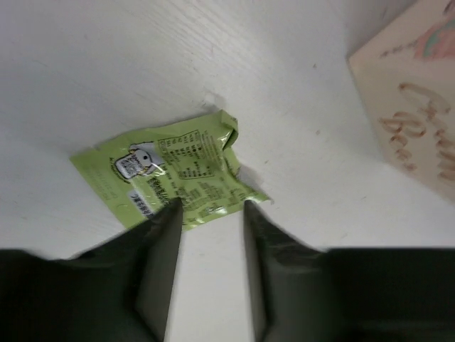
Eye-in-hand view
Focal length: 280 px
the green packet sideways correction ... left: 1.7 centimetres
